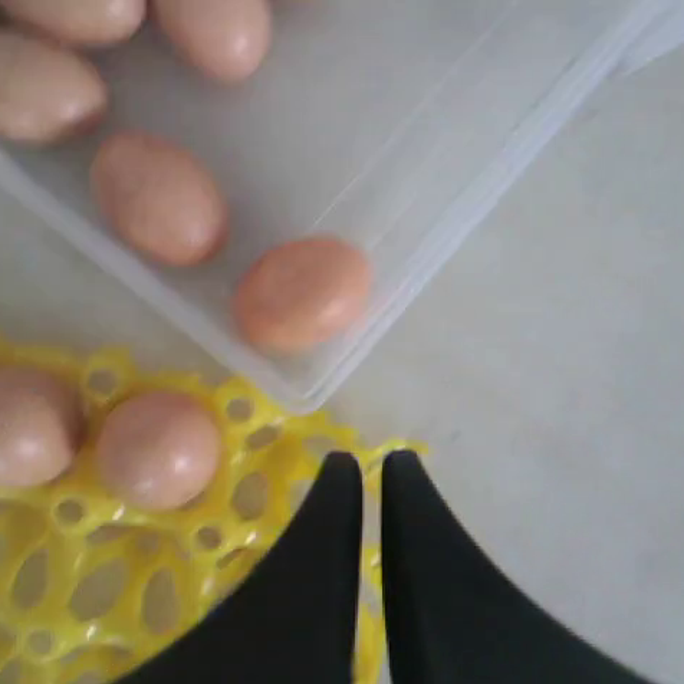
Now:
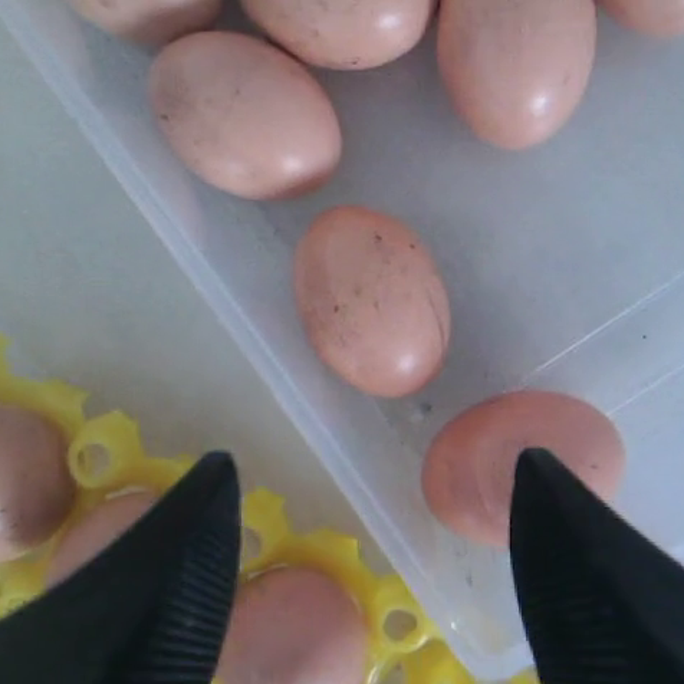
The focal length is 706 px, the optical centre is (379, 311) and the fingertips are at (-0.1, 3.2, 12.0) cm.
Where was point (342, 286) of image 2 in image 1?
[129, 183]
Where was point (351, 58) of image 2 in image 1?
[97, 35]
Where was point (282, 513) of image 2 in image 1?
[128, 360]
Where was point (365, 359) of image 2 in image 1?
[162, 233]
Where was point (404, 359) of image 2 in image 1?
[192, 229]
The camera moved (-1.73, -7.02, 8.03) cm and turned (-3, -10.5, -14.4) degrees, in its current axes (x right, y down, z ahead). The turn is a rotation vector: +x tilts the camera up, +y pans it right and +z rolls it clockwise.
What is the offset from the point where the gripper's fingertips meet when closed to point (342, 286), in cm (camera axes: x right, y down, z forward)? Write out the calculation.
Same point in image 1: (129, 183)
Lens distortion: small
With the camera's turn undone = (129, 183) rotated by (3, 10.5, 14.4) degrees = (306, 110)
Disparity in y = 110 - 286 = -176 px
Pixels from centre = 110 - 311 = -201 px
Depth = (focal length * move down - pixels from centre * move ahead) / disparity = (706 * (-7.02) - (-201) * 8.03) / (-176) = (-4956.12 - (-1614.03)) / (-176) = -3342.09 / (-176) = 19.0 cm
Right of the camera = (x - centre x) * depth / focal length = (342 - 379) * 19.0 / 706 = -1.0 cm
Down from the camera = (y - centre y) * depth / focal length = (286 - 311) * 19.0 / 706 = -0.7 cm
From the fingertips = (right, down, depth) - fingertips = (-1.0, -0.7, 19.0) - (-0.1, 3.2, 12.0) = (-0.9, -3.9, 7.0) cm
Between the fingers? no
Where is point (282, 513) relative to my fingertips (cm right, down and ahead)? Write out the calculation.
Same point in image 1: (128, 360)
Lens distortion: small
With the camera's turn undone = (128, 360) rotated by (3, 10.5, 14.4) degrees = (266, 277)
Disparity in y = 277 - 513 = -236 px
Pixels from centre = 277 - 311 = -34 px
Depth = (focal length * move down - pixels from centre * move ahead) / disparity = (706 * (-7.02) - (-34) * 8.03) / (-236) = (-4956.12 - (-273.02)) / (-236) = -4683.1 / (-236) = 19.8 cm
Right of the camera = (x - centre x) * depth / focal length = (282 - 379) * 19.8 / 706 = -2.7 cm
Down from the camera = (y - centre y) * depth / focal length = (513 - 311) * 19.8 / 706 = 5.7 cm
From the fingertips = (right, down, depth) - fingertips = (-2.7, 5.7, 19.8) - (-0.1, 3.2, 12.0) = (-2.6, 2.5, 7.8) cm
Between the fingers? no
